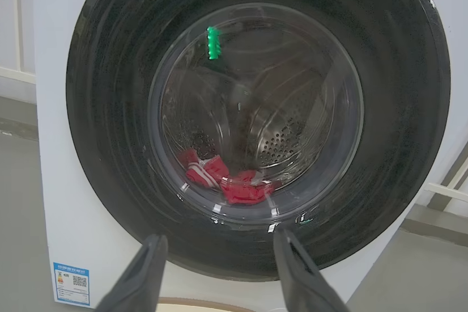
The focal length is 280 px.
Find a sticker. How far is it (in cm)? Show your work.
Location: (71, 276)
Edges: (55, 283), (89, 283)
Apparent size = 89 - 55 = 34 px
True size ~ 6.7 cm
Distance = focal length * true size / apparent size = 280 * 6.7 / 34 = 55.2 cm
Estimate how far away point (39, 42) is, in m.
0.32
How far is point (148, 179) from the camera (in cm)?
39.6
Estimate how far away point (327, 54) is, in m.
0.35
